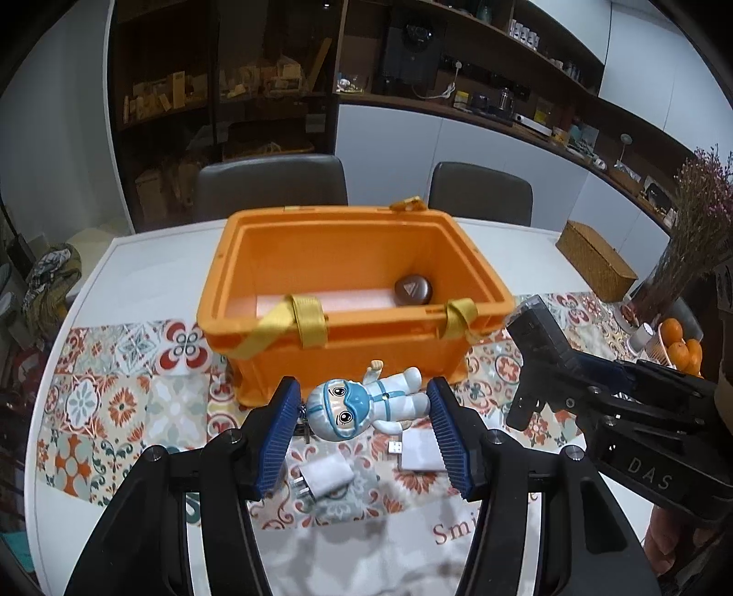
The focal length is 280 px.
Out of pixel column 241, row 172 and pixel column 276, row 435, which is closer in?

Going with pixel column 276, row 435.

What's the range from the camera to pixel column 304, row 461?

Depth: 0.27 meters.

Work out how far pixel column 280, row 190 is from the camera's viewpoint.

Depth: 0.61 meters.

